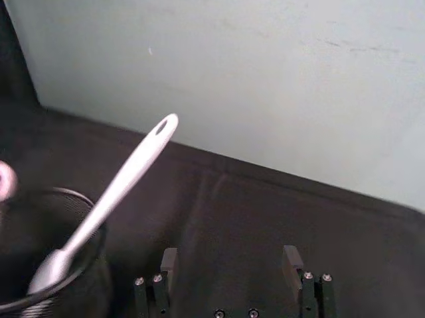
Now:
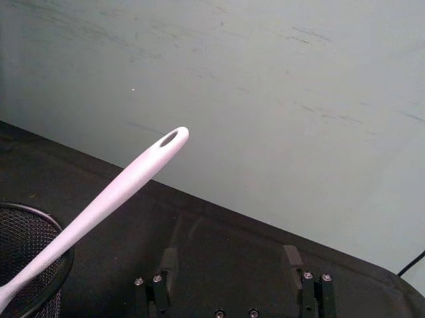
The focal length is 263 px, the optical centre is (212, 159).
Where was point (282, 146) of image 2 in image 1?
[308, 89]
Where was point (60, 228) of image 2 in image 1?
[92, 206]
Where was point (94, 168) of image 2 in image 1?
[122, 138]
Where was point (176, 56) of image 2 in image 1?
[186, 7]
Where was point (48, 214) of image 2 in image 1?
[81, 195]
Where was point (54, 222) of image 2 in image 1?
[87, 201]
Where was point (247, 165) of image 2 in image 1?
[272, 113]
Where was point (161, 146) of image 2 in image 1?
[156, 134]
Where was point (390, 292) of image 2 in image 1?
[414, 230]
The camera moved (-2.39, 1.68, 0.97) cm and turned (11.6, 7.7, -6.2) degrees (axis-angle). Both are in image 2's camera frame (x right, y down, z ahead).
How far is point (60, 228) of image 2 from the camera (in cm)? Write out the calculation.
Match in image 1: (92, 206)
Lens distortion: small
Corrected for the turn = (92, 206) rotated by (-11.6, -7.7, 6.2) degrees = (29, 252)
Parallax in x = 29 − 60 = -31 px
Pixels from centre = 29 − 212 = -183 px
Depth = (focal length × move right − pixels from centre × move ahead) ÷ parallax = (263 × (-2.39) − (-183) × 0.97) ÷ (-31) = (-628.57 − (-177.51)) ÷ (-31) = -451.06 ÷ (-31) = 14.6 cm
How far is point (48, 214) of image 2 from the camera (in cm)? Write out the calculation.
Match in image 1: (81, 195)
Lens distortion: small
Corrected for the turn = (81, 195) rotated by (-11.6, -7.7, 6.2) degrees = (19, 238)
Parallax in x = 19 − 48 = -29 px
Pixels from centre = 19 − 212 = -193 px
Depth = (focal length × move right − pixels from centre × move ahead) ÷ parallax = (263 × (-2.39) − (-193) × 0.97) ÷ (-29) = (-628.57 − (-187.21)) ÷ (-29) = -441.36 ÷ (-29) = 15.2 cm
